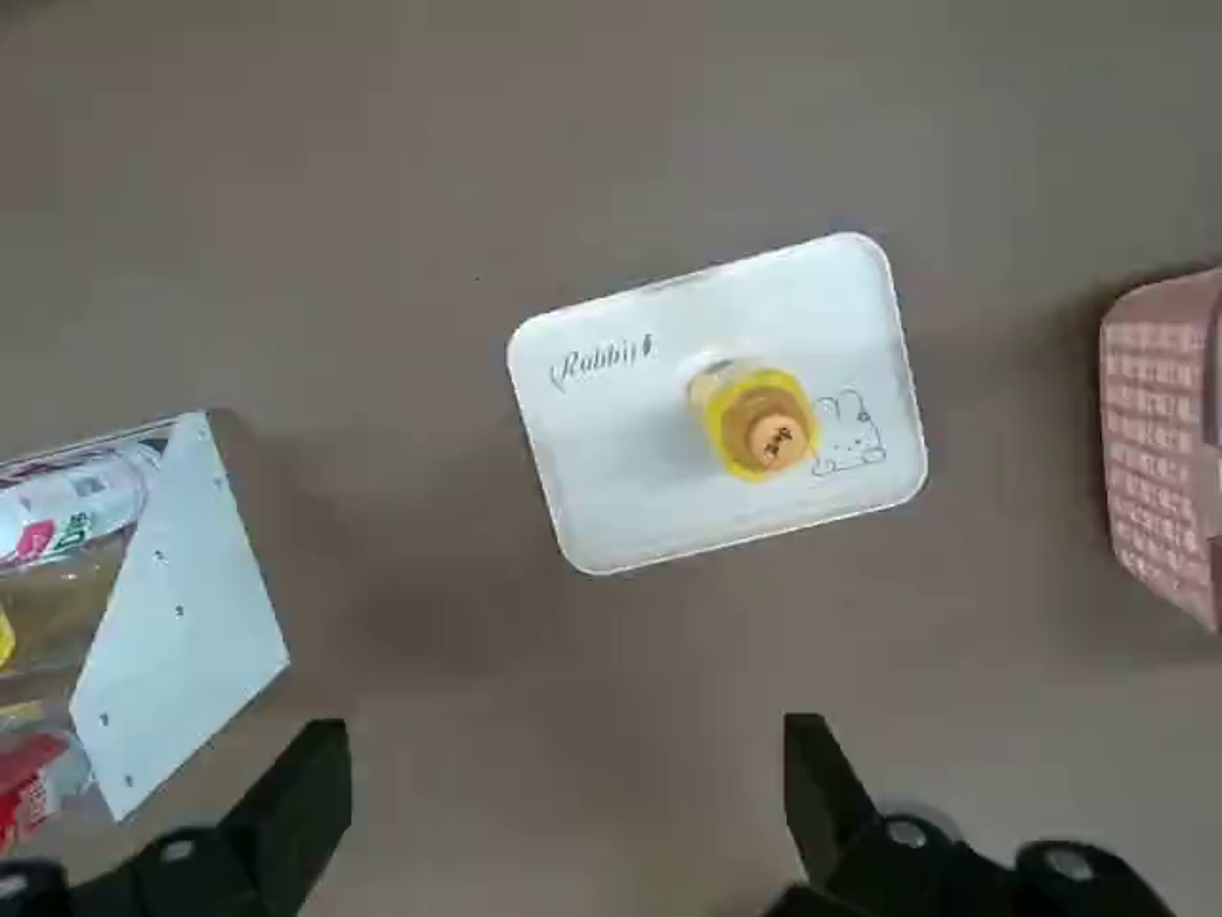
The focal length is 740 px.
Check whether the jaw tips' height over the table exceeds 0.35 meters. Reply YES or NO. YES
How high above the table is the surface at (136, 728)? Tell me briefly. Measured up from the table, the surface at (136, 728) is at 0.18 meters.
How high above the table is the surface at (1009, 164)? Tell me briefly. Relative to the table, the height of the surface at (1009, 164) is 0.00 meters.
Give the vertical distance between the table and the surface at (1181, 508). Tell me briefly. Measured up from the table, the surface at (1181, 508) is at 0.11 meters.
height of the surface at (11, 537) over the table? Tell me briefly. Measured up from the table, the surface at (11, 537) is at 0.17 meters.
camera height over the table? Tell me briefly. The lens's height over the table is 0.60 meters.
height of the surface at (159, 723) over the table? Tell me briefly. Relative to the table, the height of the surface at (159, 723) is 0.16 meters.
